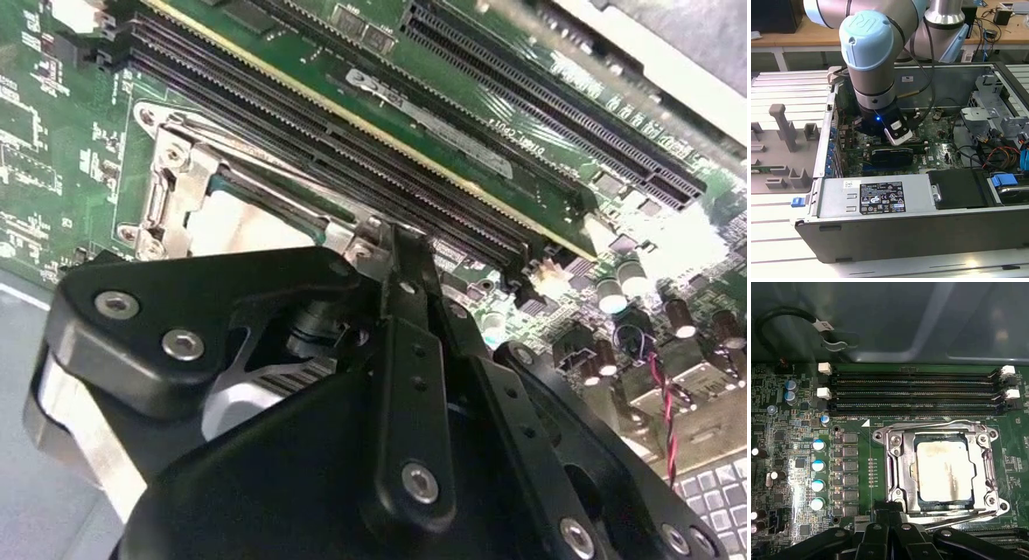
Measured from the camera, the cpu @ (943, 470) is 174 millimetres away.
From the lens, the spot at pixel (965, 414) is about 195 millimetres away.
In camera coordinates, the green motherboard @ (782, 439) has a depth of 169 millimetres.
Seen from the camera, of the spot at pixel (834, 292) and the spot at pixel (1003, 361) the further one is the spot at pixel (1003, 361).
The spot at pixel (855, 421) lies at roughly 181 millimetres from the camera.
The estimated depth of the spot at pixel (941, 351) from the camera is 190 millimetres.
In this image, the depth of the spot at pixel (921, 403) is roughly 193 millimetres.
